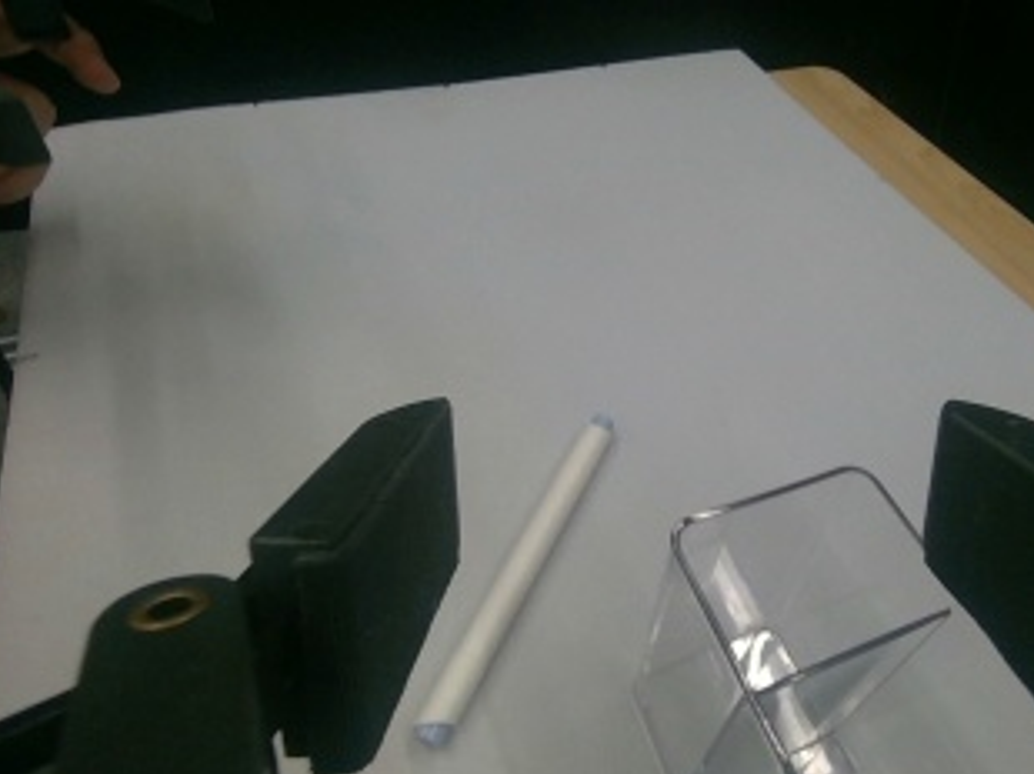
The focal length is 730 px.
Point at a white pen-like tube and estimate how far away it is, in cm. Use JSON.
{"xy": [478, 645], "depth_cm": 25.0}
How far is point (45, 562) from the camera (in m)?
0.26
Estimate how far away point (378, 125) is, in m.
0.48
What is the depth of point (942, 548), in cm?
10.0
